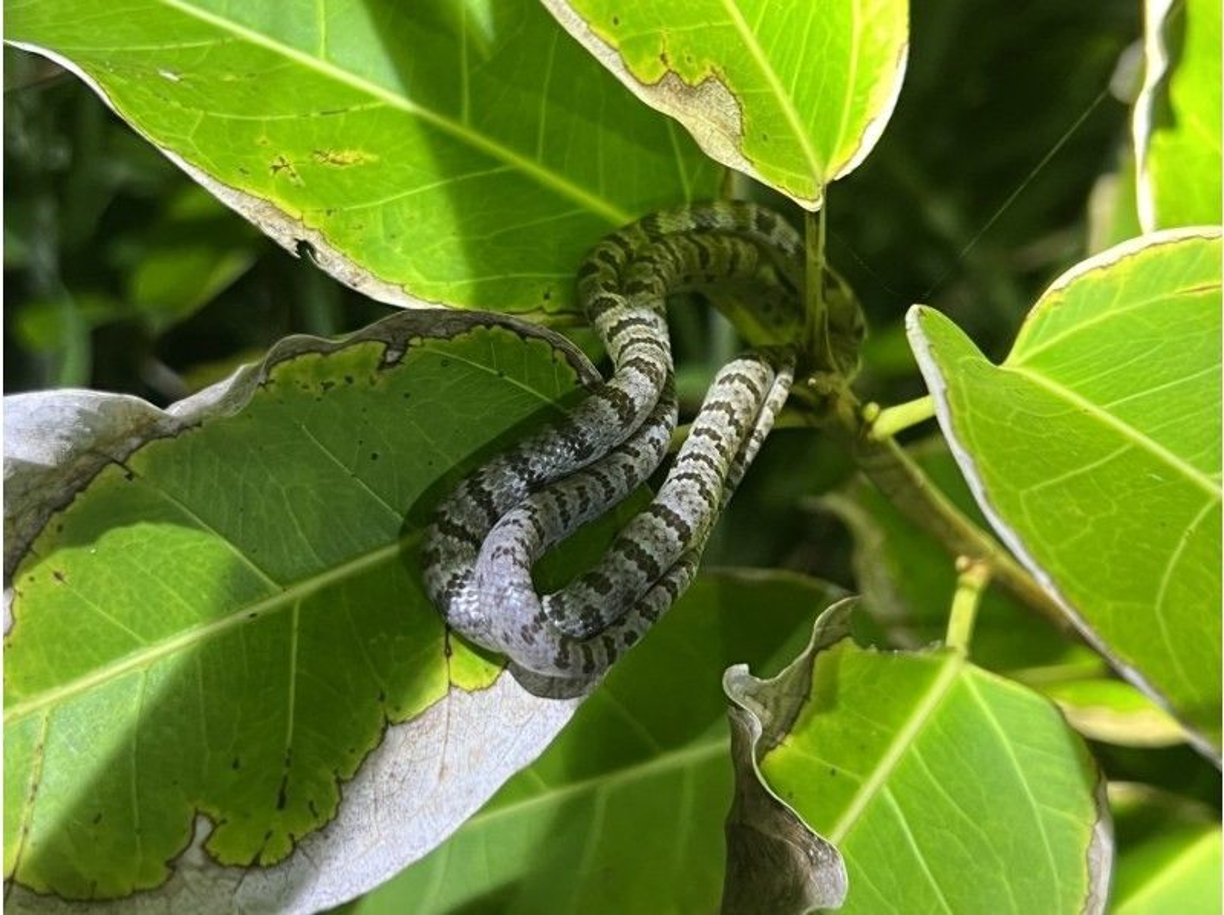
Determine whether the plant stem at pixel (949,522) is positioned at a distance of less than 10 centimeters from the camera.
No
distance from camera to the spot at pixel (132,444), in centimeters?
26.6
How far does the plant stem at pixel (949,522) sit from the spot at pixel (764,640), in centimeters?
4.2
